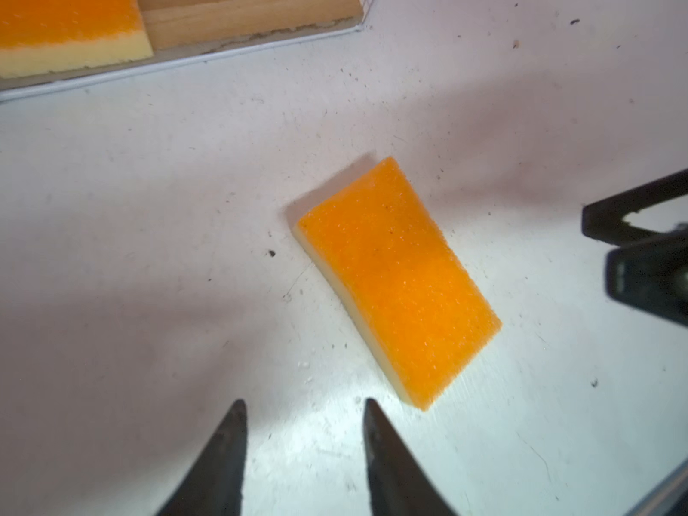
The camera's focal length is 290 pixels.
* **gripper nearer the orange-and-yellow sponge at (x=24, y=36) vs the orange underside at (x=371, y=231):** The orange underside.
